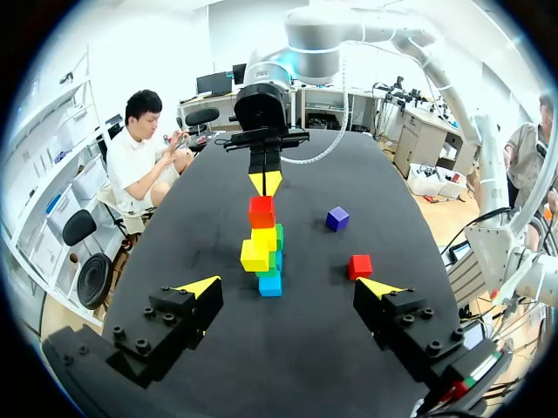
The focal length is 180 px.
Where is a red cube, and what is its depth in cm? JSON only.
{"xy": [260, 209], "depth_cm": 22.7}
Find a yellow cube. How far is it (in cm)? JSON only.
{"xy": [255, 257], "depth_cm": 21.1}
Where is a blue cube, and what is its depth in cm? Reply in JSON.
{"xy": [270, 285], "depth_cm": 24.3}
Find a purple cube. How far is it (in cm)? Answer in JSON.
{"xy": [337, 218], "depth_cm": 33.1}
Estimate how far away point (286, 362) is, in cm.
18.6
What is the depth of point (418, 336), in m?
0.04
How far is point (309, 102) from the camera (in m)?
2.52
